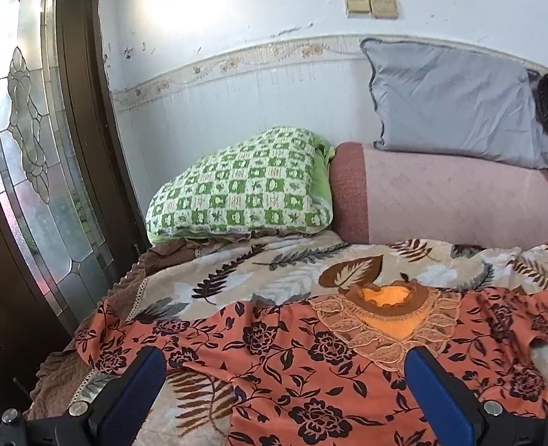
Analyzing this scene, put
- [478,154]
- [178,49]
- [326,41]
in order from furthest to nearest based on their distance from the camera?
[178,49], [326,41], [478,154]

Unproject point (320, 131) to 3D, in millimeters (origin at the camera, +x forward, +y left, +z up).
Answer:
(935, -159, 323)

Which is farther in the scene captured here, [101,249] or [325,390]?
[101,249]

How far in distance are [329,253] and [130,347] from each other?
478mm

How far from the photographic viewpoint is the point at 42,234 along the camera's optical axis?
0.71 m

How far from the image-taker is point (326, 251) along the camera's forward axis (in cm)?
66.3

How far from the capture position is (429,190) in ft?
2.14

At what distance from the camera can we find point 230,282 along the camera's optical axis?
588 mm

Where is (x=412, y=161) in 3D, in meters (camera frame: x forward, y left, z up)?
(0.703, -0.377, 0.181)

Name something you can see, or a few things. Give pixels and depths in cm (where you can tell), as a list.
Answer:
- green checked pillow (238,186): 70.0 cm
- glass-panelled door (27,135)
- leaf-patterned blanket (265,268): 61.4 cm

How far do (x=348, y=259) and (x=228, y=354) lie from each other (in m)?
0.36

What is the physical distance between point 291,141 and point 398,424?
0.73m

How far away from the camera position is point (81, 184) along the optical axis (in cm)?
87.6

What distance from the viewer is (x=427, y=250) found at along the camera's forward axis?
2.002 feet

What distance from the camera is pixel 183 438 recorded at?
267 millimetres

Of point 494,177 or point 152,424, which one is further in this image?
point 494,177

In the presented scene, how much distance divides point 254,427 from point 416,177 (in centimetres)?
67.6

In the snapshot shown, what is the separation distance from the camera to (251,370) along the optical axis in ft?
1.19
